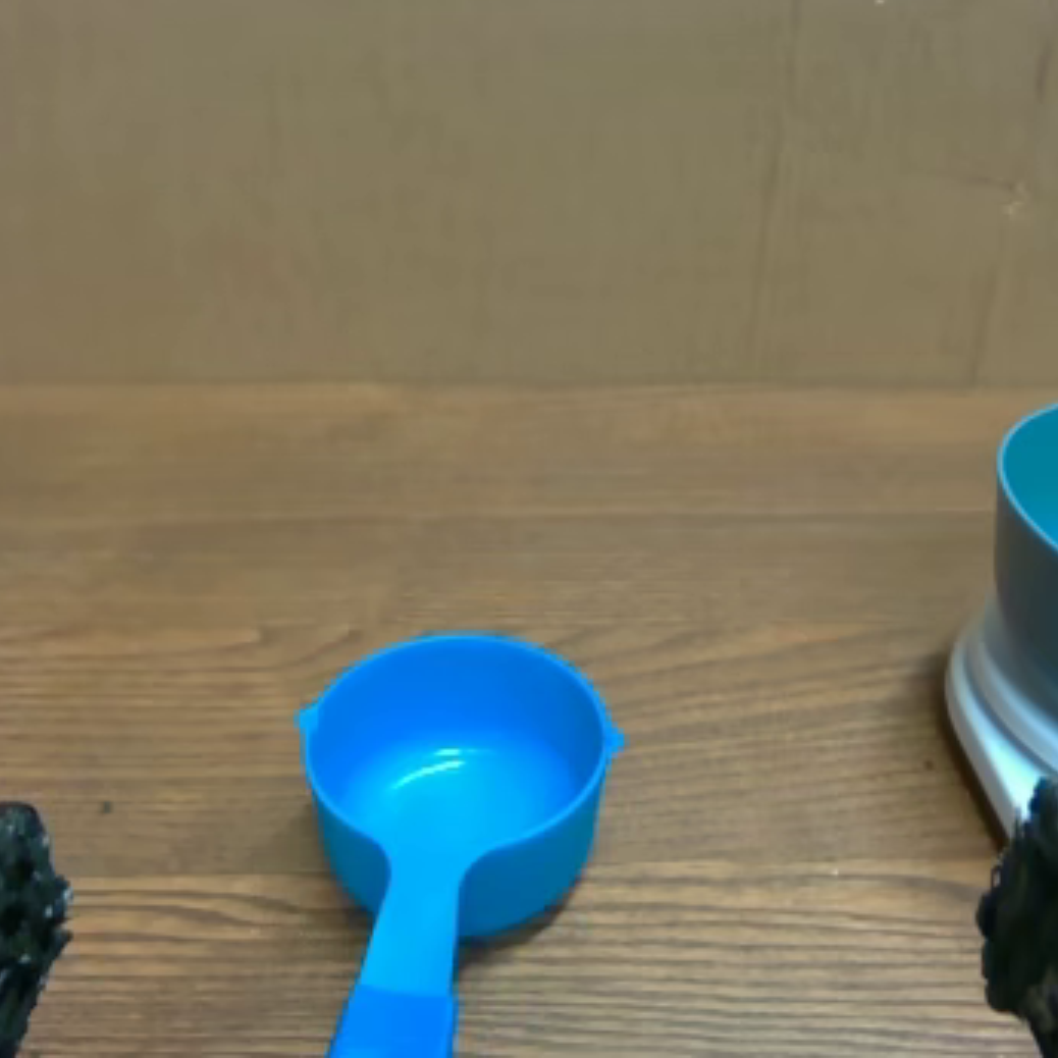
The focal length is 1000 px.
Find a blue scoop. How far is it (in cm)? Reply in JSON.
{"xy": [460, 735], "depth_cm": 32.7}
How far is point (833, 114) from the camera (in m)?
0.556
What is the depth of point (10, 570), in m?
0.432
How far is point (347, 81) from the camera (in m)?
0.539
